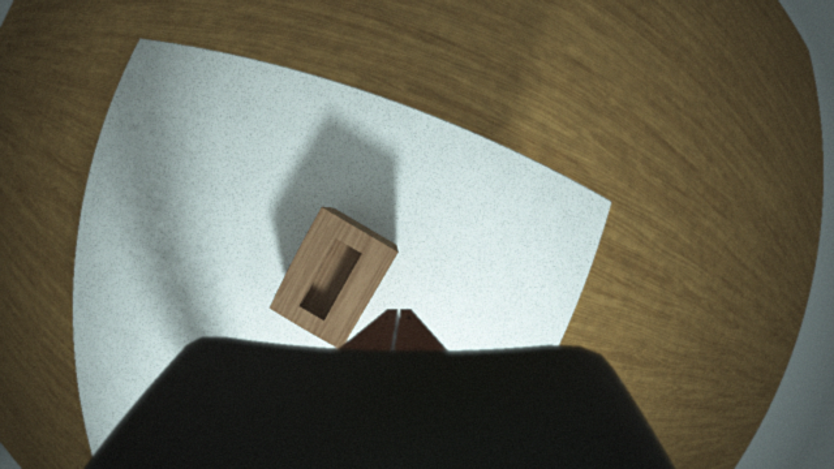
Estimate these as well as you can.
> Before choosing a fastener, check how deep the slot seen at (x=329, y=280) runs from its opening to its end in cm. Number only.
2.1
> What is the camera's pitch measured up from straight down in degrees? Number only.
6
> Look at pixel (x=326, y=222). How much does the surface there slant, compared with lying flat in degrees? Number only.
0
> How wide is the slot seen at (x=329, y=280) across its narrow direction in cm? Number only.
3.2
